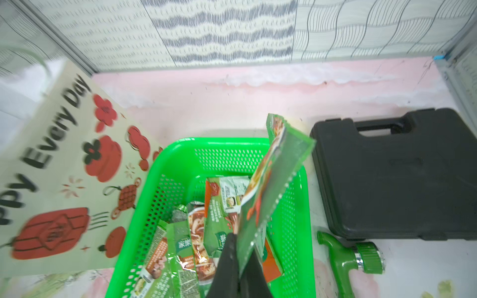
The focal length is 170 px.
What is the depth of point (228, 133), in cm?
42.8
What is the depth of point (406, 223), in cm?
22.7
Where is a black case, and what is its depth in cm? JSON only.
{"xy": [398, 181], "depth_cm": 25.0}
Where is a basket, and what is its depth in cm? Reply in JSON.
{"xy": [194, 159], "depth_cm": 34.8}
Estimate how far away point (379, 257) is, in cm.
23.6
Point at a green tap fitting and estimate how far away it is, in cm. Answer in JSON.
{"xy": [361, 257], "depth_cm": 24.3}
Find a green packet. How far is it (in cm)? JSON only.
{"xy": [179, 243], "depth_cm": 26.7}
